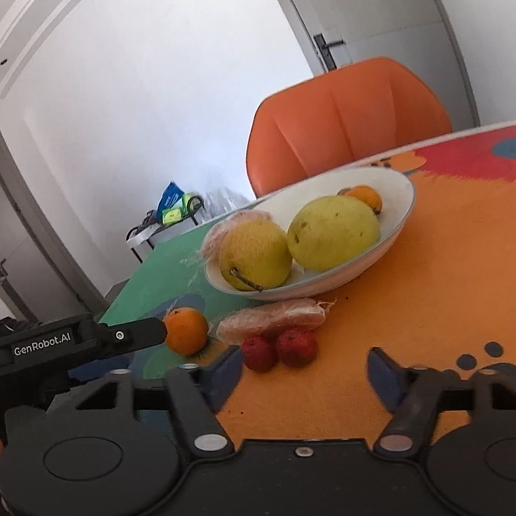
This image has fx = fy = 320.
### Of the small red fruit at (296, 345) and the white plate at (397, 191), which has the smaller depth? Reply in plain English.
The small red fruit is closer to the camera.

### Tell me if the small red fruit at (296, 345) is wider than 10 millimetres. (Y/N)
Y.

